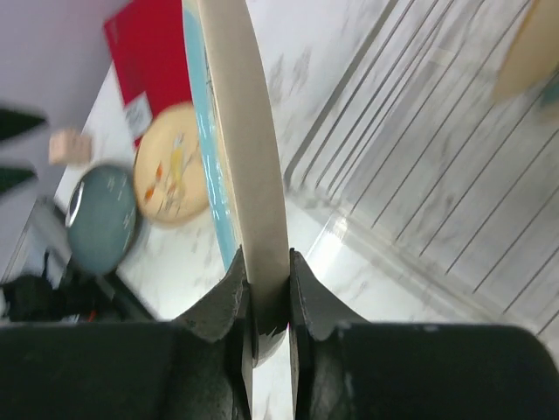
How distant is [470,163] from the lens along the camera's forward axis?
0.37 m

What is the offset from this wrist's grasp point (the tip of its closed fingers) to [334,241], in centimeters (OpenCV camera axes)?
(7.3, 1.8, 28.4)

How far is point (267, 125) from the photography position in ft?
0.32

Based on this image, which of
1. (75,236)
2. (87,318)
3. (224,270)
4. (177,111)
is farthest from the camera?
(75,236)

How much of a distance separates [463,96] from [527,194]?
12.5cm

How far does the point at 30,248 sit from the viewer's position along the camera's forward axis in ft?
2.59

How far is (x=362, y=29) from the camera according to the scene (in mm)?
444

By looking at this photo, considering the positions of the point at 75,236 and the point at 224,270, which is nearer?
the point at 224,270

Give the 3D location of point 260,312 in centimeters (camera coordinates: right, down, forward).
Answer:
(-0.6, 3.2, 10.9)

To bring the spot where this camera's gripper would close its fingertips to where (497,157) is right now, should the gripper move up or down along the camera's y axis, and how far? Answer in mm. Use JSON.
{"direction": "up", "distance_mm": 77}

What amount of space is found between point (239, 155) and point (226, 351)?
0.06 m

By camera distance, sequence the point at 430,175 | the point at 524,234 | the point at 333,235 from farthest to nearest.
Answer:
the point at 333,235 > the point at 430,175 > the point at 524,234

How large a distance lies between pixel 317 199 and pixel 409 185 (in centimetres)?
11.5

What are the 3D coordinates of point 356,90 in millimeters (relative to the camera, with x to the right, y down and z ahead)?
(102, -155, 440)

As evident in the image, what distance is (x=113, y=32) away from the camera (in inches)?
27.21

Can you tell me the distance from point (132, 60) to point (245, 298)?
701 millimetres

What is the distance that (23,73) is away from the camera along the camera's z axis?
0.65 m

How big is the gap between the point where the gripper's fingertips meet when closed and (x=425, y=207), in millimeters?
291

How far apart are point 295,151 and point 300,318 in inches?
16.10

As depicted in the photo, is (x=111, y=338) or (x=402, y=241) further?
(x=402, y=241)

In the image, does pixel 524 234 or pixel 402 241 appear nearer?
pixel 524 234

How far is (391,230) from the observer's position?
1.314ft

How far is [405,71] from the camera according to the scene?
0.41 meters

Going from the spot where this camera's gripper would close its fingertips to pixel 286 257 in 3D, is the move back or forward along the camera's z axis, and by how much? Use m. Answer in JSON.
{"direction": "back", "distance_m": 0.041}

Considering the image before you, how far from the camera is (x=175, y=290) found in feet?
1.82

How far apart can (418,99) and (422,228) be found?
0.500 feet

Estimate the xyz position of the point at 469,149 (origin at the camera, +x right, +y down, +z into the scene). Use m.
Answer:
(0.208, -0.067, 0.369)
